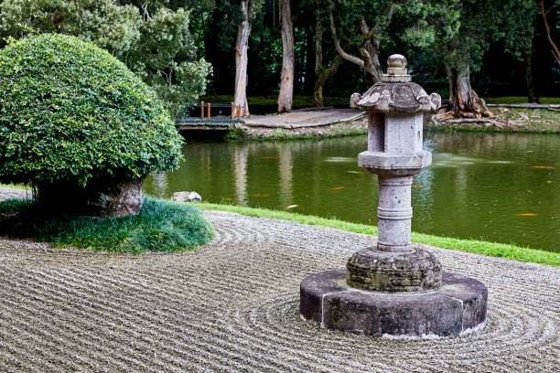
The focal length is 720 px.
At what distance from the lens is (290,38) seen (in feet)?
113

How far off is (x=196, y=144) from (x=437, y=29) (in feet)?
35.4

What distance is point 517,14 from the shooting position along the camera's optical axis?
3116cm

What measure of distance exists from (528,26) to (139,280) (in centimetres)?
2854

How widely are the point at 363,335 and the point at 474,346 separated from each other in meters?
0.83

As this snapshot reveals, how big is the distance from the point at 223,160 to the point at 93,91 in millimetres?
12980

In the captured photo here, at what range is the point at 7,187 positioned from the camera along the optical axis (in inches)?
542

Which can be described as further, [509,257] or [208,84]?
[208,84]

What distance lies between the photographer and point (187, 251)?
28.9 feet

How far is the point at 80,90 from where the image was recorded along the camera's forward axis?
884cm

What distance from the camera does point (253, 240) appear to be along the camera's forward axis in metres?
9.48

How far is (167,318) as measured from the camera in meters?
6.03

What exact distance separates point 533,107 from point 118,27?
70.5 ft

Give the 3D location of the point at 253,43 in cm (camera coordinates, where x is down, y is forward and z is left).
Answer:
(-843, 4259, 153)

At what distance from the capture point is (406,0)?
26.9 m

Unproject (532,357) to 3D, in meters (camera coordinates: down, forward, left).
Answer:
(1.22, 5.16, -1.80)

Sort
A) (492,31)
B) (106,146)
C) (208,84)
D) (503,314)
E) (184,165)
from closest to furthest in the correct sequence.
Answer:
(503,314) < (106,146) < (184,165) < (492,31) < (208,84)

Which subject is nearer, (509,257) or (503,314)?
(503,314)

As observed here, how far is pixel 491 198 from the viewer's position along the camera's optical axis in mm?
14812

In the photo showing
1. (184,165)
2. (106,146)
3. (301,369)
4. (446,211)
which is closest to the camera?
(301,369)

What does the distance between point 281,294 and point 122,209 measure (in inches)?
129

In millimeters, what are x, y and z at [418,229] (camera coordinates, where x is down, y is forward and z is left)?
(715, 11898, -2279)

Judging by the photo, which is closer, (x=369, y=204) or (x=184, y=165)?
(x=369, y=204)
